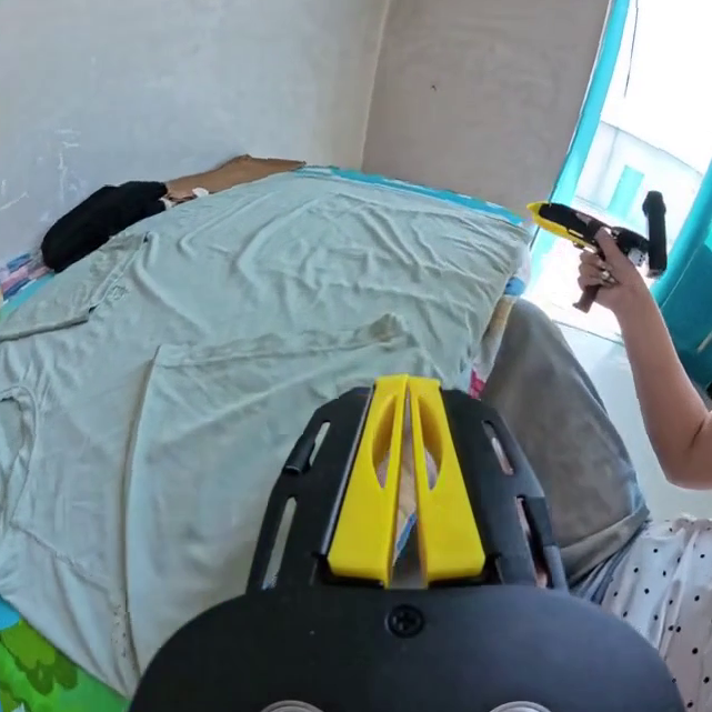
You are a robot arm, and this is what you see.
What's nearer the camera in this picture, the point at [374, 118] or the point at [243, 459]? The point at [243, 459].
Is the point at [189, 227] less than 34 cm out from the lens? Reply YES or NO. NO.
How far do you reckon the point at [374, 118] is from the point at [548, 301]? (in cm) Approx. 232 cm.
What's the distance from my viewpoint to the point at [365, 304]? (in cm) Approx. 53 cm.
